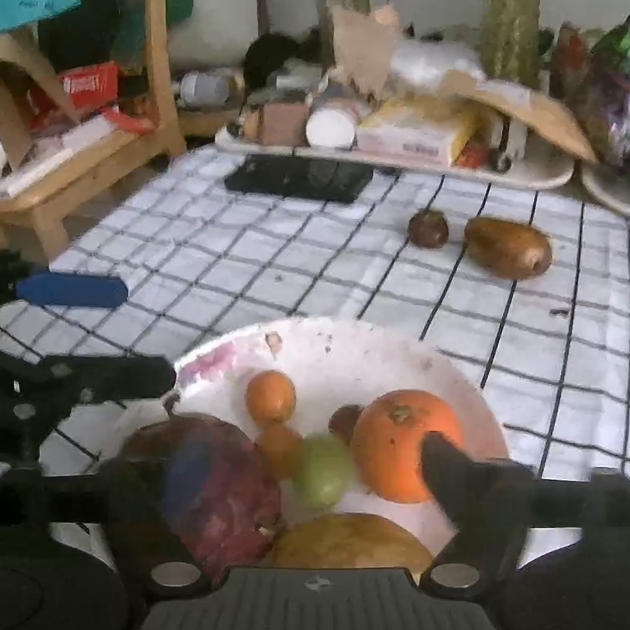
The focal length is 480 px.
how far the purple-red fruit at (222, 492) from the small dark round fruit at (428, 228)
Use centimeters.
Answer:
26.7 centimetres
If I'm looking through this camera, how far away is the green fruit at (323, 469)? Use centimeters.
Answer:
20.5 centimetres
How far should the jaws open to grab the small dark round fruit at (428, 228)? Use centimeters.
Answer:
3.3 centimetres
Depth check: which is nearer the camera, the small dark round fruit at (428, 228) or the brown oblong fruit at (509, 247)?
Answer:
the brown oblong fruit
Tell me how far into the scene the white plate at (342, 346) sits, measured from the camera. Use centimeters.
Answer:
27.4 centimetres
